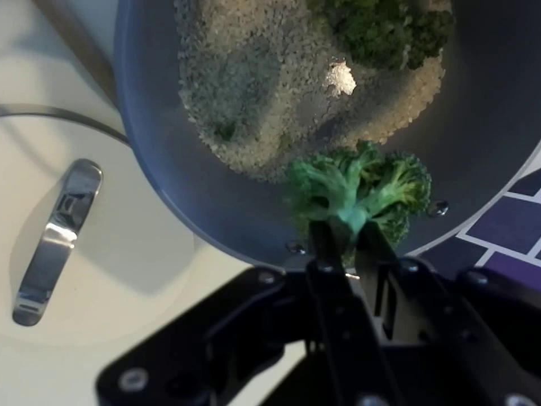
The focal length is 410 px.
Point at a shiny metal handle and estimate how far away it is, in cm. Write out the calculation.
Position in the image: (54, 248)
Opposite edges: (41, 236), (71, 250)
Span in the image = √((71 - 41)² + (250 - 236)²) = 33 px
Physical span ≈ 2.3 cm
Distance from the camera = focal length · physical span / span in the image = 410 · 2.3 / 33 = 28.6 cm
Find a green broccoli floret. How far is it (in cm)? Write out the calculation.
Position in the image: (354, 191)
Opposite edges: (295, 223), (426, 169)
Span in the image = √((426 - 295)² + (223 - 169)²) = 142 px
Physical span ≈ 6.1 cm
Distance from the camera = focal length · physical span / span in the image = 410 · 6.1 / 142 = 17.6 cm
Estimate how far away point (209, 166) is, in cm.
26.2
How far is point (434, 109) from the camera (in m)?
0.29
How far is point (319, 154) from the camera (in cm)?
18.7
